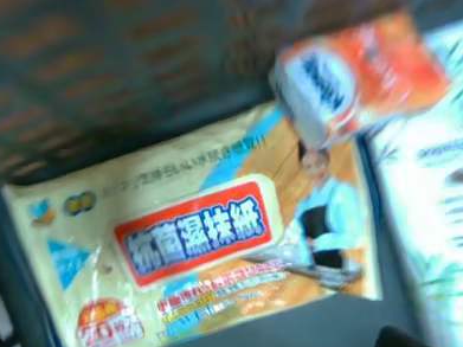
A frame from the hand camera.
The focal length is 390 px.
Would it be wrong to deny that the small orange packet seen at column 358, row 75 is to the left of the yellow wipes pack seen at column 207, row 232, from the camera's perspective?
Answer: no
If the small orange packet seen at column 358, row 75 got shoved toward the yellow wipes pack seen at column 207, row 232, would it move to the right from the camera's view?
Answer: no
